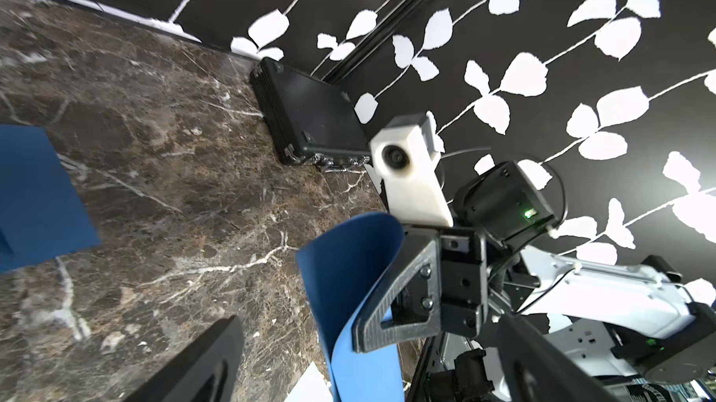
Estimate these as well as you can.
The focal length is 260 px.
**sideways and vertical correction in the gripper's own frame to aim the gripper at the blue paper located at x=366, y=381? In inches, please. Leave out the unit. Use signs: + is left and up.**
[+0.1, -2.7]

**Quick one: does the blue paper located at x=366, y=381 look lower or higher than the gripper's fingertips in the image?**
lower

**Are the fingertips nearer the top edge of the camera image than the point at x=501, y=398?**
yes

